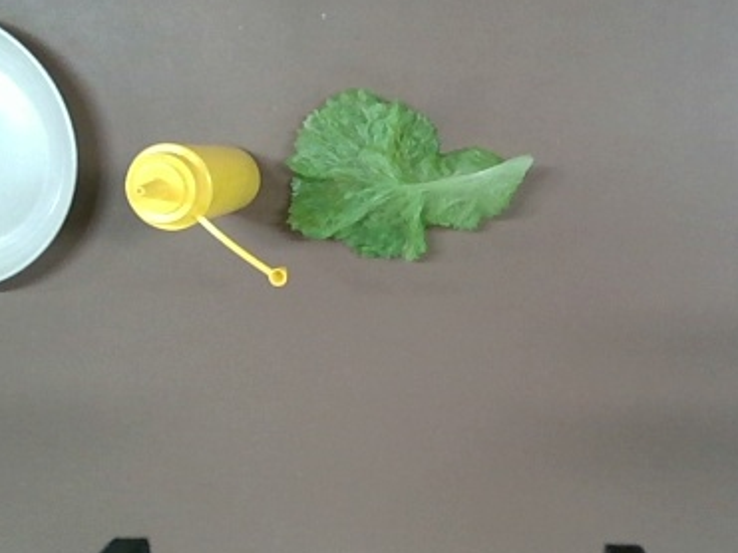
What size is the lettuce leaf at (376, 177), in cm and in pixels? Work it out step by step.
Actual span: about 14.9 cm
Endpoints: (293, 148), (492, 218)
Span in the image = sqrt((492 - 293)^2 + (218 - 148)^2) = 211 px
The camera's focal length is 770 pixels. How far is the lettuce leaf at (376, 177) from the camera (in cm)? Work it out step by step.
Depth = focal length * actual span / span in the image = 770 * 14.9 / 211 = 54.4 cm
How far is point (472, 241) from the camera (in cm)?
57.0
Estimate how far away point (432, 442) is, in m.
0.598
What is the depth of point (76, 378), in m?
0.586
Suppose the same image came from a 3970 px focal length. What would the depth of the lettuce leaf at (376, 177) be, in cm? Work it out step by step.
Depth = focal length * actual span / span in the image = 3970 * 14.9 / 211 = 280.3 cm
